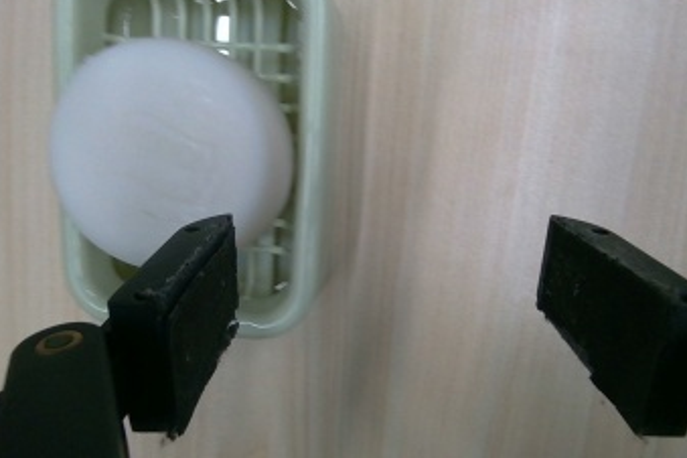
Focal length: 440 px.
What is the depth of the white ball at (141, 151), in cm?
12.0
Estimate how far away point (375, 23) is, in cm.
15.8
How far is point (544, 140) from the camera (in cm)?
16.1
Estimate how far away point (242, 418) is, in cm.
18.4
